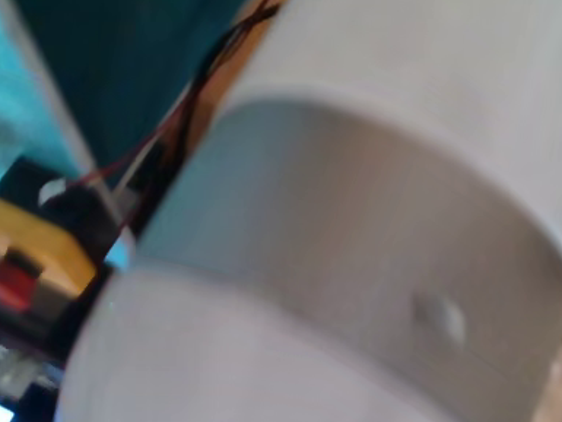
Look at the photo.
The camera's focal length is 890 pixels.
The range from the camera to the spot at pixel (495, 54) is 16.9 cm.
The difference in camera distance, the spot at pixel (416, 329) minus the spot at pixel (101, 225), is -63.9 cm.
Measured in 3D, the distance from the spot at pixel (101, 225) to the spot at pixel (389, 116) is 65.0 cm.
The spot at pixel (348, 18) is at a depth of 17.9 cm.
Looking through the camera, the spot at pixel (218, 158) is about 17.4 cm away.
